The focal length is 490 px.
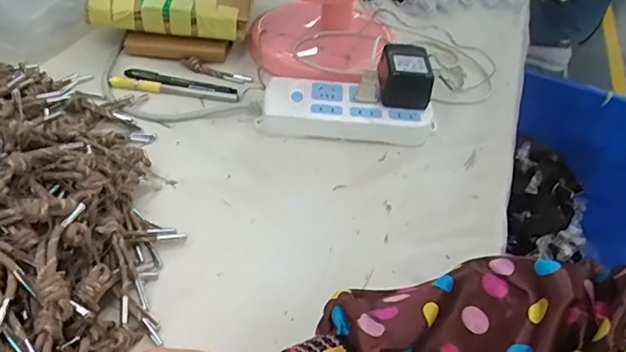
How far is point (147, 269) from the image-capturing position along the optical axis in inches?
15.47

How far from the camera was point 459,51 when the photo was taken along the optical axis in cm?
64.7

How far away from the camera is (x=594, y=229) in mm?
1268

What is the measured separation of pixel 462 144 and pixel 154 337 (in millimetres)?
360

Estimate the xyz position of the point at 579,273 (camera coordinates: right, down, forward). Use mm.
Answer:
(175, 64, 321)

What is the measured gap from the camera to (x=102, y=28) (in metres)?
0.584

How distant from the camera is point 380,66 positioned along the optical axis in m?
0.567

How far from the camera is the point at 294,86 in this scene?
55.3cm

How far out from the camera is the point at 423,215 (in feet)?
1.485

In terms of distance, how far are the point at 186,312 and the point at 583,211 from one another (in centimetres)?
117.9

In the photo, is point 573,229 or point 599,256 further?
point 599,256

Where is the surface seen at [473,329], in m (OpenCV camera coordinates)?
(0.098, 0.093, 0.296)

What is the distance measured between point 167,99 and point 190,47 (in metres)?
0.083

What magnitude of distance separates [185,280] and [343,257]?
0.134 meters

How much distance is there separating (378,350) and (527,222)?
37.44 inches

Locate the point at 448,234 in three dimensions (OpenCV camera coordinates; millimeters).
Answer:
(123, 53, 441)

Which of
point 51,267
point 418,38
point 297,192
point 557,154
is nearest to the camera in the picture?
point 51,267

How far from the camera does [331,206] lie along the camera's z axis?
467mm

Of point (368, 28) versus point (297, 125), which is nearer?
point (297, 125)

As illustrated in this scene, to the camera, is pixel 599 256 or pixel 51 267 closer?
pixel 51 267

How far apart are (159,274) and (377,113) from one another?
277mm

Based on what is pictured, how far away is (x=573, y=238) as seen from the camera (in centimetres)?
110.7

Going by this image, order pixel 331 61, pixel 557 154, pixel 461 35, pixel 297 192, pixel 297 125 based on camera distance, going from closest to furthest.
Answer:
pixel 297 192 → pixel 297 125 → pixel 331 61 → pixel 461 35 → pixel 557 154
